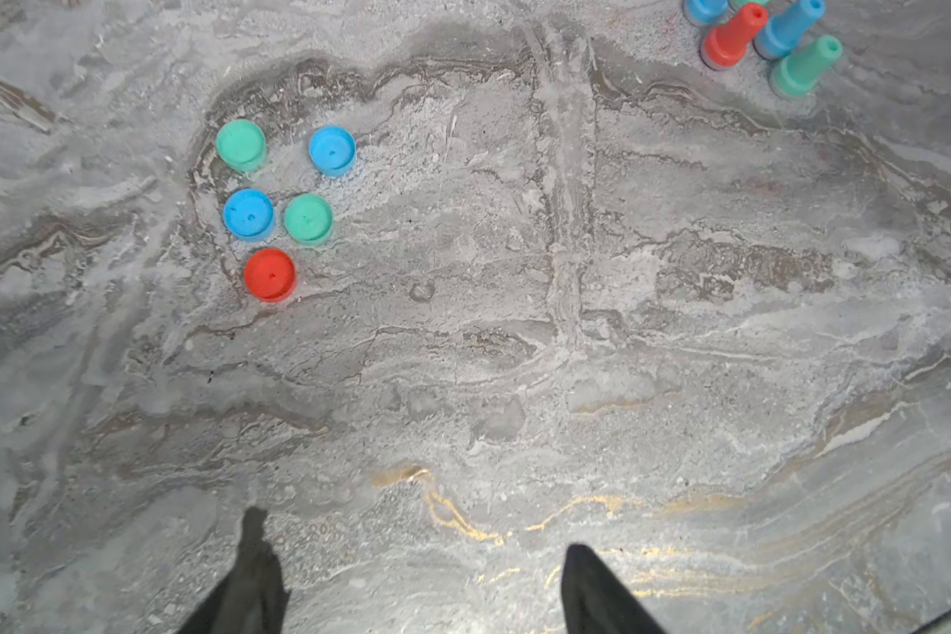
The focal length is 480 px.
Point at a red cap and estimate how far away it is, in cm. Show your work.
Position in the image: (271, 275)
Edge pixels: (271, 247), (271, 303)
Apparent span = 303 - 247 = 56 px
Actual span ~ 2.8 cm
Distance from the camera = focal length * actual span / apparent span = 480 * 2.8 / 56 = 24.0 cm
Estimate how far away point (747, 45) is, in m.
0.332
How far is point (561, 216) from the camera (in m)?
0.286
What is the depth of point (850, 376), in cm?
28.3
